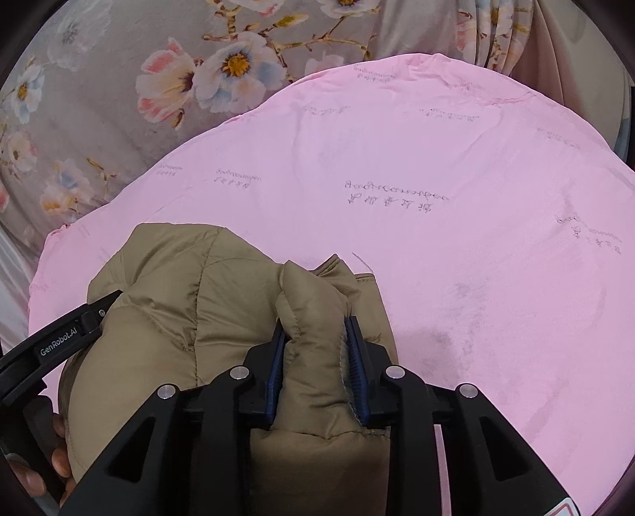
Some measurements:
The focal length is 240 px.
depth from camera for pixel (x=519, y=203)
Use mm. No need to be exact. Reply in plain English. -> Close to 165 millimeters.
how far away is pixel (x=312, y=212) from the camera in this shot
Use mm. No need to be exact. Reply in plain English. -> 230 millimeters from the camera.
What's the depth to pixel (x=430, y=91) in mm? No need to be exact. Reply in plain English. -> It's about 369 millimeters away.
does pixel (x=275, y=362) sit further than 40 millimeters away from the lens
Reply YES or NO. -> YES
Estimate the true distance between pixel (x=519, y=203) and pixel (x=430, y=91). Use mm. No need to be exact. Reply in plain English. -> Straight line: 364 millimeters.
